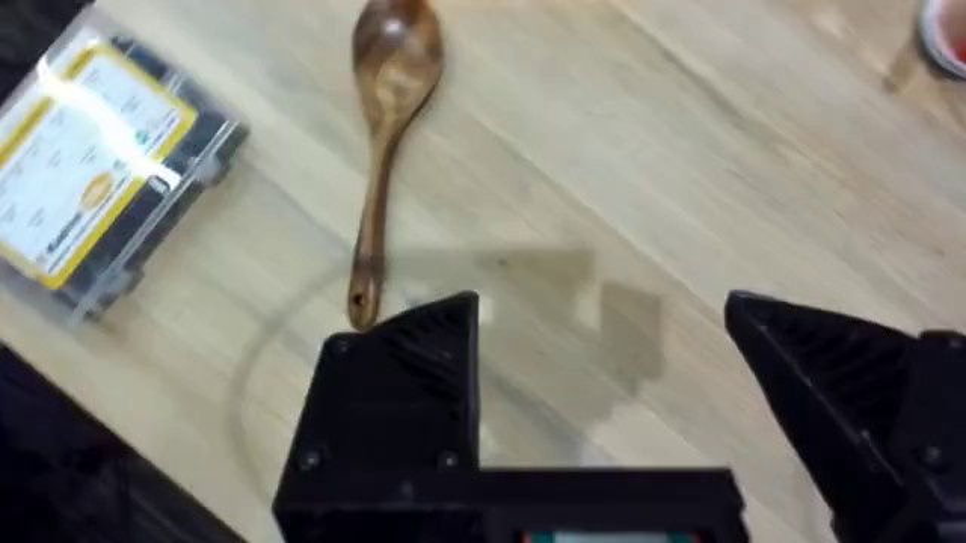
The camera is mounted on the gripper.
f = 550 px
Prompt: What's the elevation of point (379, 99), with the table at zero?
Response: 1.9 cm

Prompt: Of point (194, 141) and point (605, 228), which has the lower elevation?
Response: point (605, 228)

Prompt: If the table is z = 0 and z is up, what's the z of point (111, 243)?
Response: 3.4 cm

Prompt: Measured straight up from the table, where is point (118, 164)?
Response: 3.7 cm

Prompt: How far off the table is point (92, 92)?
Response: 3.9 cm

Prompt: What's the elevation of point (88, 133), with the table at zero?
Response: 3.8 cm

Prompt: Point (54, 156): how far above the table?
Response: 3.7 cm

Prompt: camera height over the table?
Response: 42.0 cm

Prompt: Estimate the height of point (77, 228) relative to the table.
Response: 3.5 cm

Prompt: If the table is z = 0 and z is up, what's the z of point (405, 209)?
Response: 0.0 cm

